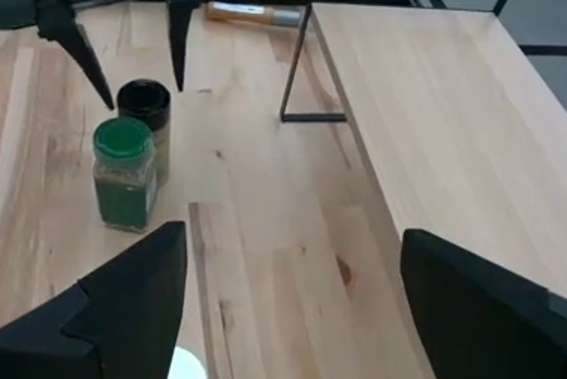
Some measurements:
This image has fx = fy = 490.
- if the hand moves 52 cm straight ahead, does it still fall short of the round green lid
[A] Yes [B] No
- B
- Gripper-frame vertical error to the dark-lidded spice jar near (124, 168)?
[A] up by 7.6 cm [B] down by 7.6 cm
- B
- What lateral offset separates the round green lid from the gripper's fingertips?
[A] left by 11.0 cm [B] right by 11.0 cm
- A
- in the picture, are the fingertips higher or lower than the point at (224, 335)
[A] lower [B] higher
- B
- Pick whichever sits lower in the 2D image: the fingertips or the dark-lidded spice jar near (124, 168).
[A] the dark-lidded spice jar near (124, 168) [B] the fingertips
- B
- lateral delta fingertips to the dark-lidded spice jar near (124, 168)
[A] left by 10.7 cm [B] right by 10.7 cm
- A
